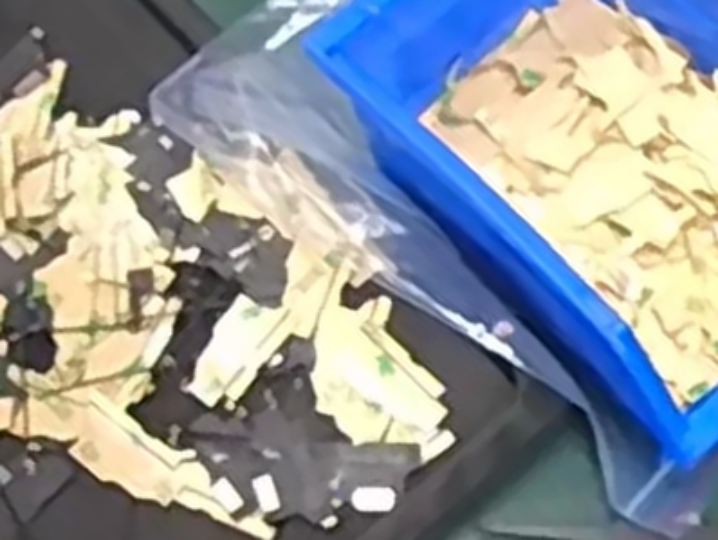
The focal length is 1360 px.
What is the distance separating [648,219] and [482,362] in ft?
0.200

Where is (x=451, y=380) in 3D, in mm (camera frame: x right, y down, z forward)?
(26, 30, 374)

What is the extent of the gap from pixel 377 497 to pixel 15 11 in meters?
0.215

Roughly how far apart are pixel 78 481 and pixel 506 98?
0.167 metres

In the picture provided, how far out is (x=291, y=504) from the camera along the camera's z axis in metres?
0.363

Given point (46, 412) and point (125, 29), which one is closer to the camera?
point (46, 412)

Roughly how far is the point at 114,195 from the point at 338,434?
10.3 cm

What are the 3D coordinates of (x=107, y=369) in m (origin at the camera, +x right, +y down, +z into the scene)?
(-0.071, 0.028, 0.384)

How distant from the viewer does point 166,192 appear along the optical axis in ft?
1.330

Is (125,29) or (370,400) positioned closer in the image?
(370,400)

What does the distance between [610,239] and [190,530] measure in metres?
0.140

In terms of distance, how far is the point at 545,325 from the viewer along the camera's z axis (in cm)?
37.4

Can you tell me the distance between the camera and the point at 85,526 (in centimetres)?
37.0

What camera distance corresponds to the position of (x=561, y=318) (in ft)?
1.217

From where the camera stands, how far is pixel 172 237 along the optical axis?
399 mm

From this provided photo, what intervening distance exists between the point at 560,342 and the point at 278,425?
0.081m

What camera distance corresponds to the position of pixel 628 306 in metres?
0.372

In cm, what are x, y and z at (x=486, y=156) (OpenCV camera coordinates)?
(3.8, -3.4, 40.1)

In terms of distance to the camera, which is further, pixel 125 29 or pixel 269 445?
pixel 125 29

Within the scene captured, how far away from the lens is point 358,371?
14.88 inches

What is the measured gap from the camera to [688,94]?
1.283ft
